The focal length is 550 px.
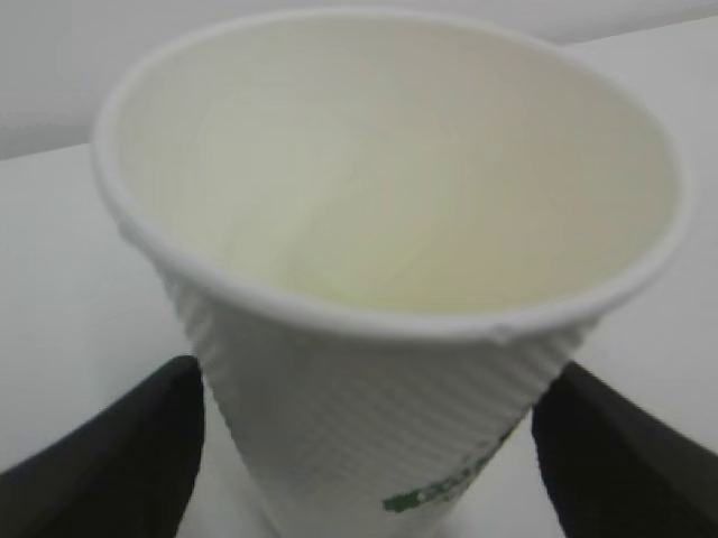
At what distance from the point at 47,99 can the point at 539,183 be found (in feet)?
0.888

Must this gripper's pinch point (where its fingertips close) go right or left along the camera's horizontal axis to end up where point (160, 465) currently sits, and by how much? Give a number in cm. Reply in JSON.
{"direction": "left", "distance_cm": 3.7}

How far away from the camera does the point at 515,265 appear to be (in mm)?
118

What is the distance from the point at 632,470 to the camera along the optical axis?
0.081 metres

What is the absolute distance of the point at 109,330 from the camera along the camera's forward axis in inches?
7.70

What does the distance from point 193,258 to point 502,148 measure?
0.076 m

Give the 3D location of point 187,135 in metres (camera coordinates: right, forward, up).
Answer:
(-0.031, 0.099, 0.021)

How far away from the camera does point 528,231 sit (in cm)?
11.3

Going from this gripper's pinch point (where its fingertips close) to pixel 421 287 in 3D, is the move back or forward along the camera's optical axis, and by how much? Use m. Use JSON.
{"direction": "forward", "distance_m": 0.030}

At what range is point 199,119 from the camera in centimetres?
10.2

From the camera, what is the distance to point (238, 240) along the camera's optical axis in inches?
4.97

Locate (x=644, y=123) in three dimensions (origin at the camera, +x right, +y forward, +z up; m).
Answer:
(0.045, 0.089, 0.020)

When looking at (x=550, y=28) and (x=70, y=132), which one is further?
(x=550, y=28)

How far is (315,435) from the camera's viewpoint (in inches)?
3.16

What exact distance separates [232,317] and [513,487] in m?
0.132

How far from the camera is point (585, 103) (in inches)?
3.91

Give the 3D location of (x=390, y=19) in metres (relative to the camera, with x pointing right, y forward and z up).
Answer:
(0.007, 0.116, 0.048)

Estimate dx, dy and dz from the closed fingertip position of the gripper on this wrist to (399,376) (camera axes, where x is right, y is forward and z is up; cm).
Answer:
(0.2, -5.7, 1.7)

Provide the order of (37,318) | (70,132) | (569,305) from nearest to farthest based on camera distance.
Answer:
(569,305) < (37,318) < (70,132)

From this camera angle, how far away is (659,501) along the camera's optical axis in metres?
0.074

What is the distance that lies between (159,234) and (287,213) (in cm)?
7.4

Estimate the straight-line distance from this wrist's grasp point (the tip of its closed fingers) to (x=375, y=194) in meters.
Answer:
0.051

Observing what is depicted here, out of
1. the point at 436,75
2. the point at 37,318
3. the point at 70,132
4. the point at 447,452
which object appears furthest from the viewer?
the point at 70,132

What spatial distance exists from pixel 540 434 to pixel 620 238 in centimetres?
5.2

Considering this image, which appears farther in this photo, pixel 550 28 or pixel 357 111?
pixel 550 28
